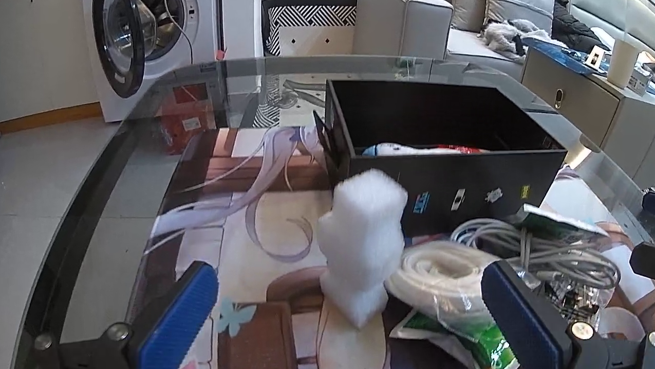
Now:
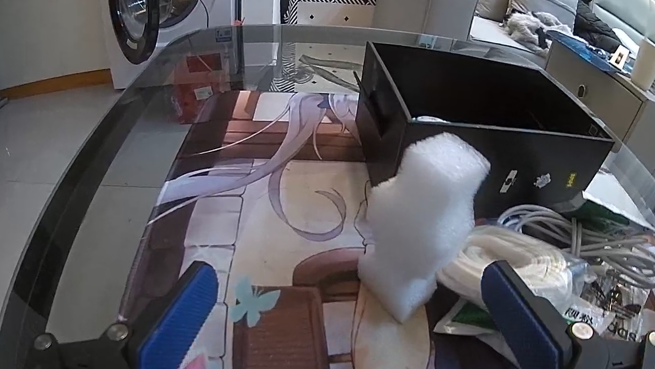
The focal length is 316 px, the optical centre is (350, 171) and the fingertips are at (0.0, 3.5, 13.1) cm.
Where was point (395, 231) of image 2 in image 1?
[338, 253]
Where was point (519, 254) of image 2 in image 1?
[464, 265]
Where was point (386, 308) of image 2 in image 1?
[346, 317]
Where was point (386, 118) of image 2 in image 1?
[340, 152]
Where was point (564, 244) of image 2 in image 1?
[515, 253]
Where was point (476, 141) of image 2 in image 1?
[419, 168]
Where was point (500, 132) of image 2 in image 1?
[445, 156]
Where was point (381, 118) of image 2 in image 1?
[337, 152]
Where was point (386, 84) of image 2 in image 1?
[339, 121]
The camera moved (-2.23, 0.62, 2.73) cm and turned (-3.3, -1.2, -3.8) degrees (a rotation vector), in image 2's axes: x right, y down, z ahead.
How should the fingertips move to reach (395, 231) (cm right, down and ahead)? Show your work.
Same point in image 1: (338, 253)
Lens distortion: small
Corrected for the turn = (338, 253) rotated by (3.3, 1.2, 3.8) degrees = (340, 233)
Parallax in x = 340 - 395 = -55 px
Pixels from centre = 340 - 350 = -10 px
Depth = (focal length * move right - pixels from centre * move ahead) / parallax = (316 * (-2.23) - (-10) * 2.73) / (-55) = (-704.68 - (-27.3)) / (-55) = -677.38 / (-55) = 12.3 cm
Right of the camera = (x - centre x) * depth / focal length = (395 - 350) * 12.3 / 316 = 1.8 cm
Down from the camera = (y - centre y) * depth / focal length = (231 - 171) * 12.3 / 316 = 2.3 cm
From the fingertips = (right, down, depth) - fingertips = (1.8, 2.3, 12.3) - (0.0, 3.5, 13.1) = (1.8, -1.2, -0.8) cm
Between the fingers? maybe
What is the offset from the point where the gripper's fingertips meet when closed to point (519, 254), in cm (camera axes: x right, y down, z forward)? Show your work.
Same point in image 1: (464, 265)
Lens distortion: too large to triangulate
Depth by eye: about 14.4 cm
Right of the camera: about 8.8 cm
Down from the camera: about 4.3 cm
From the fingertips = (right, down, depth) - fingertips = (8.8, 4.3, 14.4) - (0.0, 3.5, 13.1) = (8.8, 0.8, 1.3) cm
Between the fingers? no
